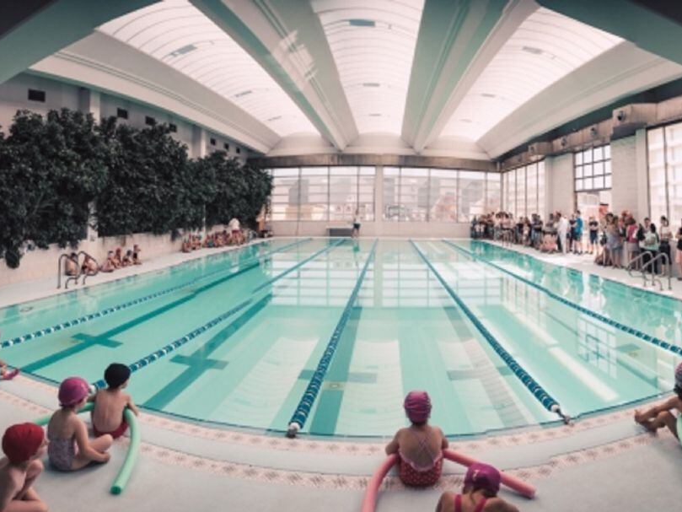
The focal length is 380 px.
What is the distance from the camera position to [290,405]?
2856 mm

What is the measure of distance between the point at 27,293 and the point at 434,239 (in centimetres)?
1563

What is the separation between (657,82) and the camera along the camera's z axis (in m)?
6.89

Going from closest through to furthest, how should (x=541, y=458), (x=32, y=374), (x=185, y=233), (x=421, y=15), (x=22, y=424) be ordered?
(x=22, y=424)
(x=541, y=458)
(x=32, y=374)
(x=421, y=15)
(x=185, y=233)

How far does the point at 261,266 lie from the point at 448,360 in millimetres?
6837

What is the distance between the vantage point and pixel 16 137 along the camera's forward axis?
6998 millimetres

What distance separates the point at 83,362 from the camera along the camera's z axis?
3780 mm

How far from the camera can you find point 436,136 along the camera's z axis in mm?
13697

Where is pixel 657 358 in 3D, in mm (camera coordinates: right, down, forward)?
(3008, 977, 3330)

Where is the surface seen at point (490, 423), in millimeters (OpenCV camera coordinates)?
(1026, 1145, 2498)

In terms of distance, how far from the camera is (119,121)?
1031 centimetres

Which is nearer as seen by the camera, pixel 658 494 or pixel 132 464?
pixel 658 494

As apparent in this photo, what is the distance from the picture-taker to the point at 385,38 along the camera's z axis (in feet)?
25.3

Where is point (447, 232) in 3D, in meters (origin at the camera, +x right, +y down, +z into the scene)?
(5.61, -1.23, 19.30)

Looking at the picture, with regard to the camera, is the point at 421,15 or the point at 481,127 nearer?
the point at 421,15

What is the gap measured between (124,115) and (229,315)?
26.1 feet

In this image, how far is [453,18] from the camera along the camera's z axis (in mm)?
5567

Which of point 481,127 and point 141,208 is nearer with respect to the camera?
point 141,208

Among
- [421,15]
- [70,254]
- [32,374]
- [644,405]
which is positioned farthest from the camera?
[70,254]

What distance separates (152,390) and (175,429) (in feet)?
3.37

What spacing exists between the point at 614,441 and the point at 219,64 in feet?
34.7

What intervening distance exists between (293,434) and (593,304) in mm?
5061

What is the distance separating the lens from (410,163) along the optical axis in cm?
1804
